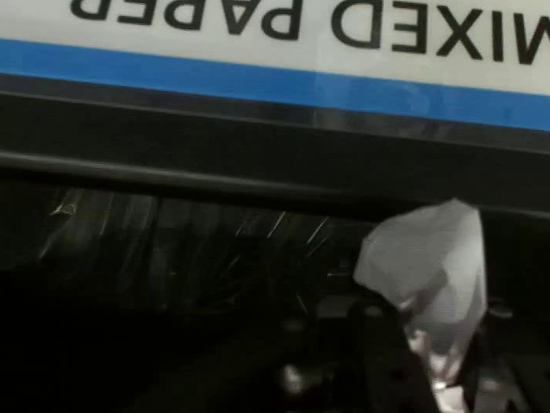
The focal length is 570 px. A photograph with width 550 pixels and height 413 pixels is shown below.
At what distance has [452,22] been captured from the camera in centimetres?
16.6

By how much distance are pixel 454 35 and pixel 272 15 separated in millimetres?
53

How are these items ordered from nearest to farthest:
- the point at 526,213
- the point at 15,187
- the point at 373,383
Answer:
the point at 373,383, the point at 526,213, the point at 15,187

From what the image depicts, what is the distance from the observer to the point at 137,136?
6.06 inches

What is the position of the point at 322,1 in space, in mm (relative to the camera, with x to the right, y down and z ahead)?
(14, -61, 168)

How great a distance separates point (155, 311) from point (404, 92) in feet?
1.334

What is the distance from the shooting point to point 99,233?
18.86 inches

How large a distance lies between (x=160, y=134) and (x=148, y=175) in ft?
0.039

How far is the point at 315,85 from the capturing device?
0.521ft

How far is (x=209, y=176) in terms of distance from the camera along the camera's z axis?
151mm

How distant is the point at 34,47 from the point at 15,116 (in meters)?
0.022

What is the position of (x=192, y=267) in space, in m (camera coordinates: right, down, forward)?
(-0.076, 0.056, 0.525)

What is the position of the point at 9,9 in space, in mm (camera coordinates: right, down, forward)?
(-77, -57, 166)

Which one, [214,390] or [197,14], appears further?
[197,14]

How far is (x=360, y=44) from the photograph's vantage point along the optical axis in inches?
6.42

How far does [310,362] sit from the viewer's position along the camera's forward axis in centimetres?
11.6

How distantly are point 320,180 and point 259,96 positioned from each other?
0.096 ft

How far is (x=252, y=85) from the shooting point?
0.521 feet

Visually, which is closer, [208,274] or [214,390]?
[214,390]

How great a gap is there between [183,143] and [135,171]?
0.015 meters

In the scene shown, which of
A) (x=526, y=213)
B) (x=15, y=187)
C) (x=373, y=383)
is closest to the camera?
(x=373, y=383)

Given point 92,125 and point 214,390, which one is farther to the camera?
point 92,125

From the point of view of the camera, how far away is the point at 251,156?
0.152 metres
